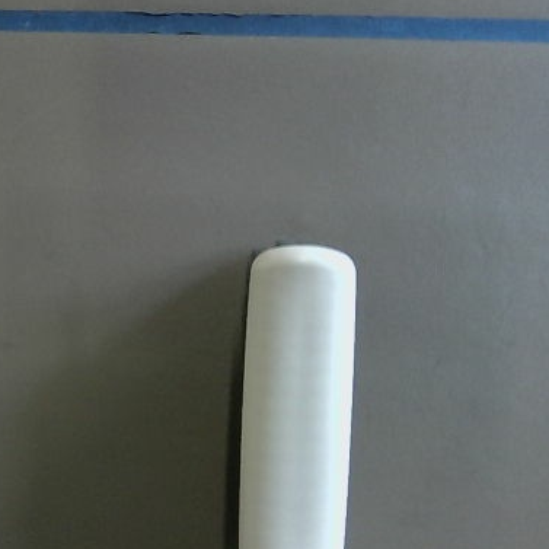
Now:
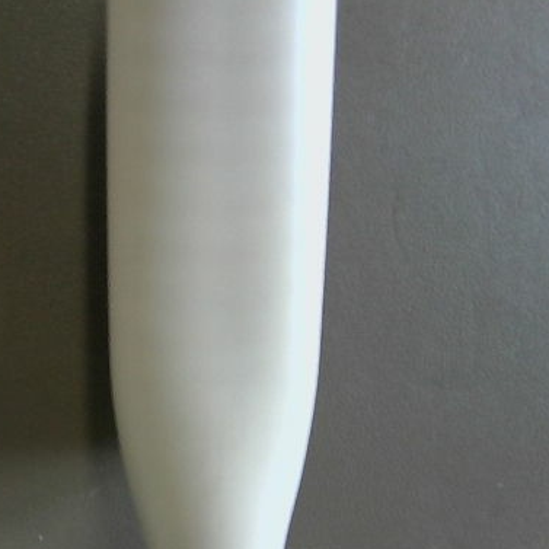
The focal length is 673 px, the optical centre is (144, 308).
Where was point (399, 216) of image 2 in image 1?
[368, 424]
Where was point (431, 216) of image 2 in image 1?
[388, 423]
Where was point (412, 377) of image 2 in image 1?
[386, 521]
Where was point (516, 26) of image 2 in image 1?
[428, 311]
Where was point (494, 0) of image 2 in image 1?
[413, 298]
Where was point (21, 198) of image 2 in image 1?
[145, 425]
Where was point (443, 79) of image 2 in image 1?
[386, 344]
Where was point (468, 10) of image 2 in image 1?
[397, 304]
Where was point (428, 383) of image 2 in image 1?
[396, 524]
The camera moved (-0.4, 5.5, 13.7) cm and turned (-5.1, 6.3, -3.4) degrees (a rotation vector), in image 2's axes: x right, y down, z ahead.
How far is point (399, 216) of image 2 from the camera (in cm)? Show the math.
In image 1: (368, 424)
Lens distortion: small
With the camera's turn undone = (368, 424) rotated by (5.1, -6.3, 3.4) degrees = (281, 371)
Parallax in y = 371 - 216 = 155 px
Pixels from centre = 371 - 308 = 63 px
Depth = (focal length * move down - pixels from centre * move ahead) / parallax = (673 * 5.5 - 63 * 13.7) / 155 = (3701.5 - 863.1) / 155 = 2838.4 / 155 = 18.3 cm
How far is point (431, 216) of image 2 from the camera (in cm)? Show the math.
In image 1: (388, 423)
Lens distortion: small
With the camera's turn undone = (388, 423) rotated by (5.1, -6.3, 3.4) degrees = (300, 371)
Parallax in y = 371 - 216 = 155 px
Pixels from centre = 371 - 308 = 63 px
Depth = (focal length * move down - pixels from centre * move ahead) / parallax = (673 * 5.5 - 63 * 13.7) / 155 = (3701.5 - 863.1) / 155 = 2838.4 / 155 = 18.3 cm
